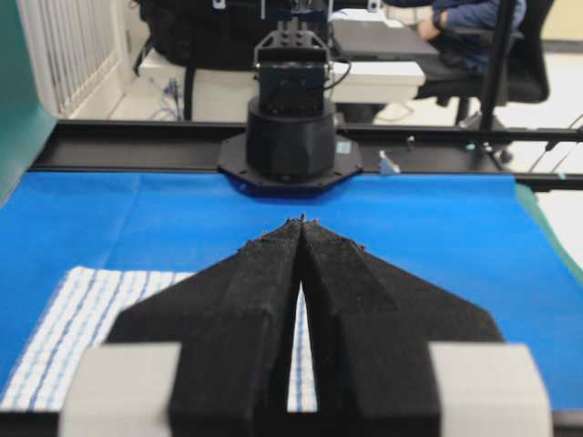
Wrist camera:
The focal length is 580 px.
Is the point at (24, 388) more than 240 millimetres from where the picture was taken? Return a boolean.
True

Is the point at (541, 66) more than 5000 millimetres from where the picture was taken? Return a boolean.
False

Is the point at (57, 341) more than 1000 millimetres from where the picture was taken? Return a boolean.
False

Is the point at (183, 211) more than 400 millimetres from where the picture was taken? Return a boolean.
True

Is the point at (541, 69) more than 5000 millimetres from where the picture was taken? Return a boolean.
False

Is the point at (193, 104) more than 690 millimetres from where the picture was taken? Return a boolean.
True

